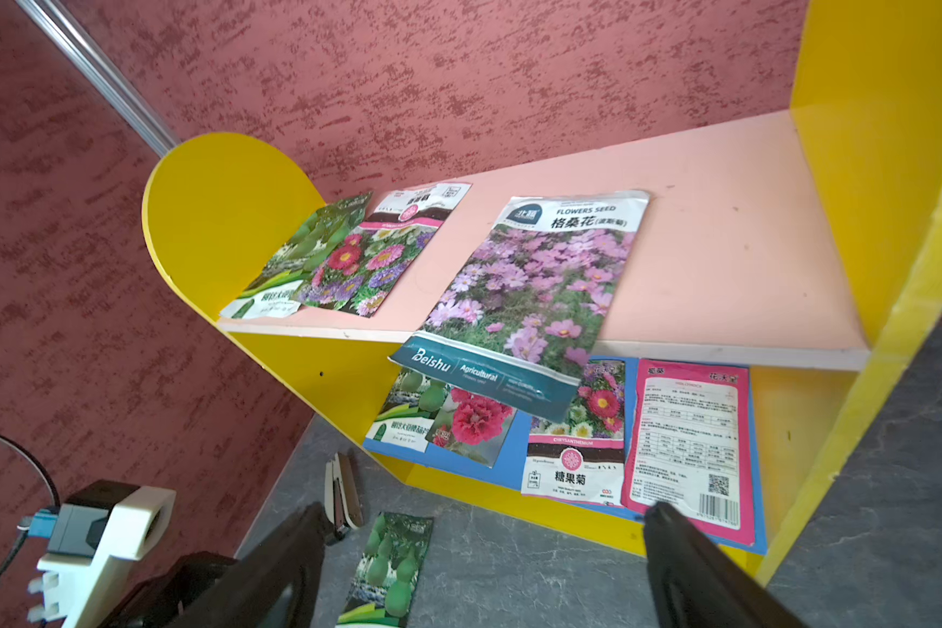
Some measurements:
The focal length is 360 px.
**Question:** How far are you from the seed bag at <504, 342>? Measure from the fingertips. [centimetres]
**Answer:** 11.3

